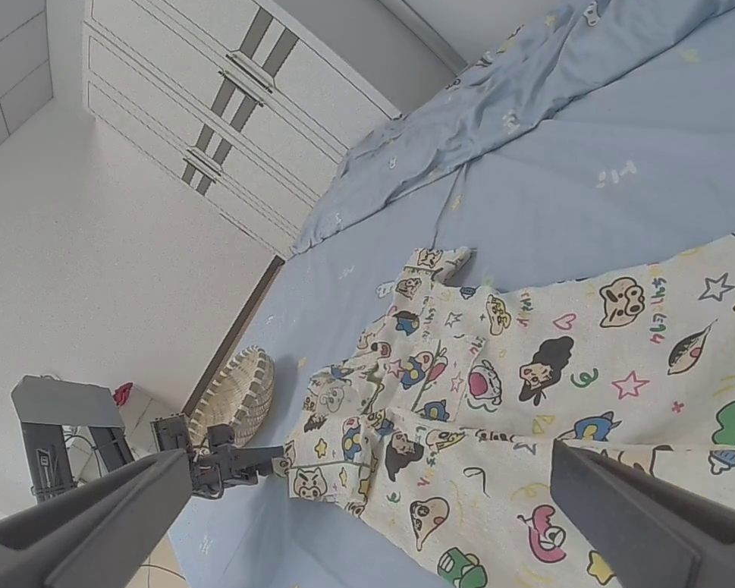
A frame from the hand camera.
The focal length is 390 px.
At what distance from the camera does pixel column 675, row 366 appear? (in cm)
roughly 24.0 cm
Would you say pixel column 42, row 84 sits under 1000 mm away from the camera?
nope
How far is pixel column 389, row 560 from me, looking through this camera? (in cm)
roughly 33.8 cm
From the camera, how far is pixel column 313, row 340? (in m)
roughly 0.810 m
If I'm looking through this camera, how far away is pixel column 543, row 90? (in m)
roughly 0.572 m
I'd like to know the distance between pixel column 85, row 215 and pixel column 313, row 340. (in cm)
roughly 336.0 cm
